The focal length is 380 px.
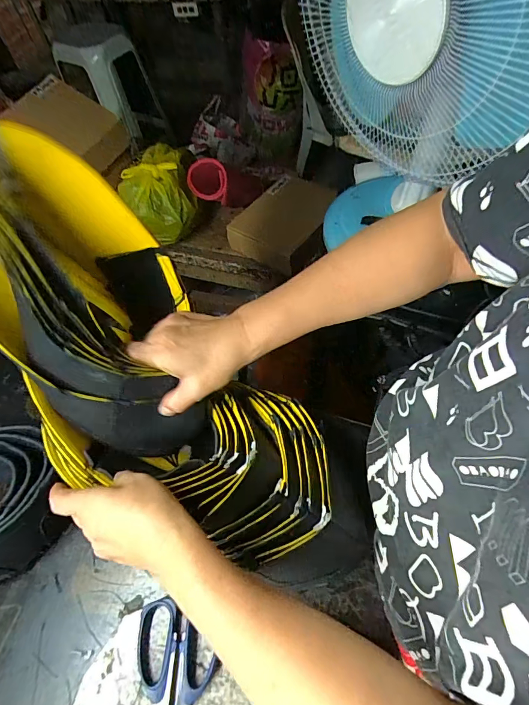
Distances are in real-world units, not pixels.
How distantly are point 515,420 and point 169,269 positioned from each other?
0.34 metres

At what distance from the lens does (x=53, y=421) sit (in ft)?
1.21

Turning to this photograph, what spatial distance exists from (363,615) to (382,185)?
2.411 ft

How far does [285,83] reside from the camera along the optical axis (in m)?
1.80

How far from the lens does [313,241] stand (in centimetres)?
88.0

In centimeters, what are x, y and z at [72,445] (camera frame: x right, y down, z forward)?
(-18.6, 9.0, 37.0)

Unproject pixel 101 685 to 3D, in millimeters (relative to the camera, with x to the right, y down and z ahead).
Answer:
(-155, 315, 362)

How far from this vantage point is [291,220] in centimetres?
101.2

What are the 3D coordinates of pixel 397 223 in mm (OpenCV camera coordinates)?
(116, -112, 334)

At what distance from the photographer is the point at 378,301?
35.2cm

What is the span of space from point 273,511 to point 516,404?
0.23m

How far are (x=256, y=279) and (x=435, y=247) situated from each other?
769 millimetres

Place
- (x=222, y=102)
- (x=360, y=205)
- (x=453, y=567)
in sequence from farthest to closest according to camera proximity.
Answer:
(x=222, y=102) > (x=360, y=205) > (x=453, y=567)

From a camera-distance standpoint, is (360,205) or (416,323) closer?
(416,323)

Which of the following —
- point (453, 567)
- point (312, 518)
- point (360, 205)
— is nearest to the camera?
point (453, 567)

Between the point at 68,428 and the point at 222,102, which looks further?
the point at 222,102

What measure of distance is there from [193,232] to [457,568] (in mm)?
1015

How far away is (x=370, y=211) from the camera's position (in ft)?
2.51

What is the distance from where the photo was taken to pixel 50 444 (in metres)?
0.37

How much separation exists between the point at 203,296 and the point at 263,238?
42.7 centimetres

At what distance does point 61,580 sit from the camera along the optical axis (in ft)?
1.40

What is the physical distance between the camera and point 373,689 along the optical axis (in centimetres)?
22.6

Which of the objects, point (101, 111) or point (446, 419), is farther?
point (101, 111)
